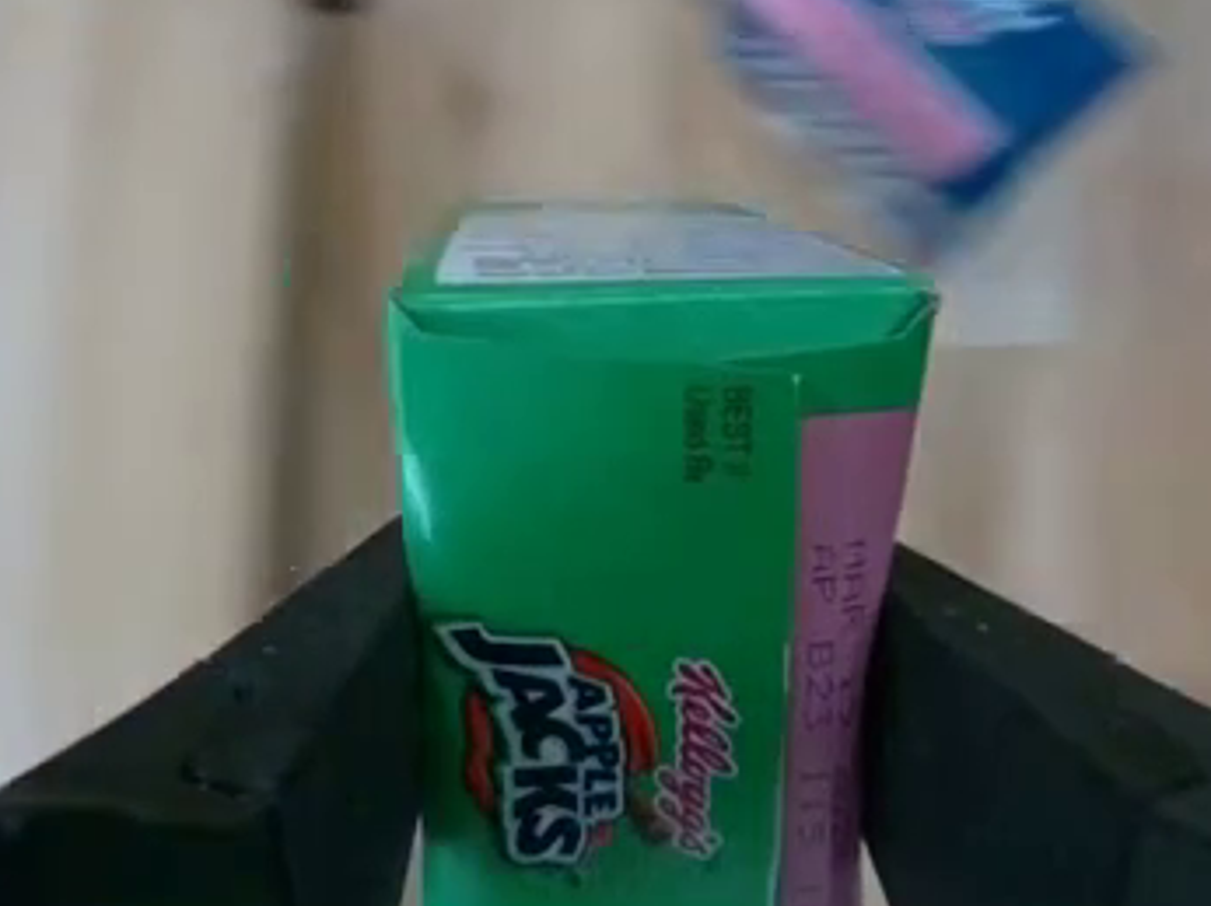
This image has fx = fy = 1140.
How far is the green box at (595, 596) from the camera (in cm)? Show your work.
Physical span ≈ 3.5 cm
Edge pixels: (418, 596), (880, 596)
Apparent span = 880 - 418 = 462 px
Distance from the camera = focal length · physical span / apparent span = 1140 · 3.5 / 462 = 8.6 cm
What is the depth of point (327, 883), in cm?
6.8
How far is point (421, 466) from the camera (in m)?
0.08
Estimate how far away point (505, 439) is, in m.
0.08
